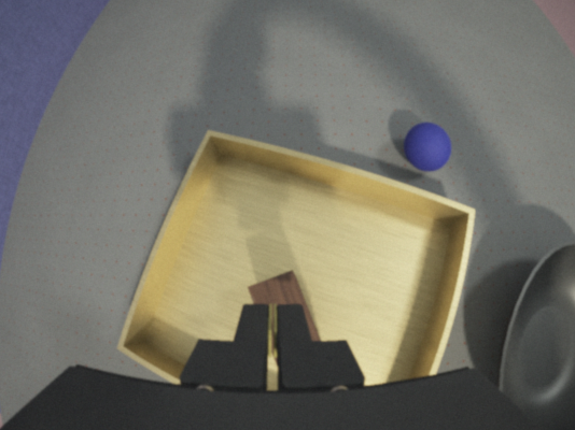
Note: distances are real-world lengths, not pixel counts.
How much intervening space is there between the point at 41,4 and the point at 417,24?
0.687 m

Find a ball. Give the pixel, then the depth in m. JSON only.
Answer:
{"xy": [428, 146], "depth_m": 0.193}

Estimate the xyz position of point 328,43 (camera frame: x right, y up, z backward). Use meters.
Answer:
(0.047, 0.188, -0.279)

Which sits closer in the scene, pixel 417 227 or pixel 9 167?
pixel 417 227

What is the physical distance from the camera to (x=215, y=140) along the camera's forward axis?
21.7 centimetres

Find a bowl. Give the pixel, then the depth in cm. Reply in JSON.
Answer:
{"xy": [558, 340], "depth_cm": 16.4}

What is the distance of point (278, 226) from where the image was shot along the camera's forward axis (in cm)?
21.9

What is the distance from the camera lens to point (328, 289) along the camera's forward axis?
0.202 metres

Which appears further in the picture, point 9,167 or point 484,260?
point 9,167

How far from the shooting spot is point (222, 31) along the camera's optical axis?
302mm

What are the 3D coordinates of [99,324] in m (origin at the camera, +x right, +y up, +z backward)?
(-0.167, -0.098, -0.208)

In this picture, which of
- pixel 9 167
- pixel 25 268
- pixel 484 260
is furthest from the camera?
pixel 9 167

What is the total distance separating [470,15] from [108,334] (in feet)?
1.909

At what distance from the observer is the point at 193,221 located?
8.89 inches

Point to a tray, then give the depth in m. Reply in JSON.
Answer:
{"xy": [317, 227], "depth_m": 0.216}

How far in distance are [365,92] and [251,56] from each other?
0.129 metres

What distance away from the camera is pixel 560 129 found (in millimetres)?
228

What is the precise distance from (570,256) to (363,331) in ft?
0.633

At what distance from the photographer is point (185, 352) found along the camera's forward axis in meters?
0.195

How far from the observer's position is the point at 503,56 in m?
0.264
